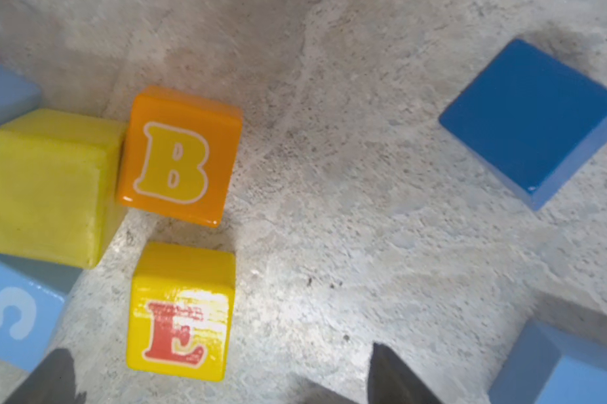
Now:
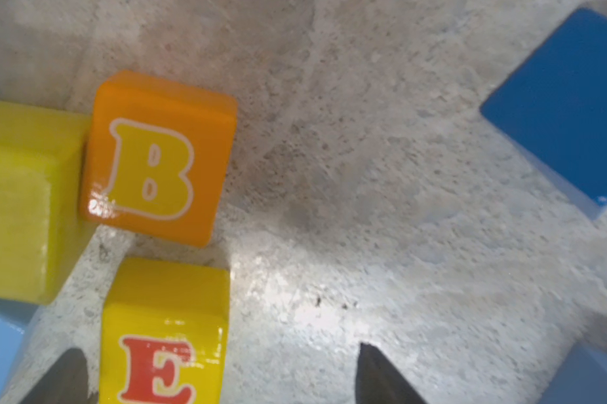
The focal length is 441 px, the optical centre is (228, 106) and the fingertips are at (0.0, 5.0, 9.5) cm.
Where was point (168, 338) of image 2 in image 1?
[185, 304]
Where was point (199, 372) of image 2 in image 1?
[210, 334]
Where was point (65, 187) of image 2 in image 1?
[109, 174]
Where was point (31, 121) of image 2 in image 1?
[81, 123]
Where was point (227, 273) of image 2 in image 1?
[233, 256]
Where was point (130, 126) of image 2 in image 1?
[160, 128]
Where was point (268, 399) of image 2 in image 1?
[267, 369]
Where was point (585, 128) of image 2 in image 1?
[518, 134]
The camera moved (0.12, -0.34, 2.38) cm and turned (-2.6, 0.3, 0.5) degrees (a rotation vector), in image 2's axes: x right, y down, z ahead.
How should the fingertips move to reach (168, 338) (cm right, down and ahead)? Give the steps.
Same point in image 1: (185, 304)
Lens distortion: small
With the camera's turn undone = (185, 304) rotated by (2.6, -0.3, -0.5) degrees = (185, 281)
Disparity in y = 281 - 338 = -57 px
Pixels from centre = 281 - 106 = 175 px
Depth = (focal length * move down - pixels from centre * move ahead) / disparity = (441 * (-0.34) - 175 * 2.38) / (-57) = (-149.94 - 416.5) / (-57) = -566.44 / (-57) = 9.9 cm
Right of the camera: about -1.4 cm
Down from the camera: about 4.9 cm
From the fingertips = (right, down, depth) - fingertips = (-1.4, 4.9, 9.9) - (0.0, 5.0, 9.5) = (-1.4, -0.1, 0.4) cm
Between the fingers? yes
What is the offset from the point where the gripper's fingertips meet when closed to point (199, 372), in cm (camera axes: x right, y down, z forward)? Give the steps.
Same point in image 1: (210, 334)
Lens distortion: small
With the camera's turn undone = (210, 334) rotated by (2.6, -0.3, -0.5) degrees = (210, 309)
Disparity in y = 309 - 372 = -63 px
Pixels from centre = 309 - 106 = 203 px
Depth = (focal length * move down - pixels from centre * move ahead) / disparity = (441 * (-0.34) - 203 * 2.38) / (-63) = (-149.94 - 483.14) / (-63) = -633.08 / (-63) = 10.0 cm
Right of the camera: about -0.7 cm
Down from the camera: about 5.6 cm
From the fingertips = (right, down, depth) - fingertips = (-0.7, 5.6, 10.0) - (0.0, 5.0, 9.5) = (-0.7, 0.6, 0.5) cm
Between the fingers? yes
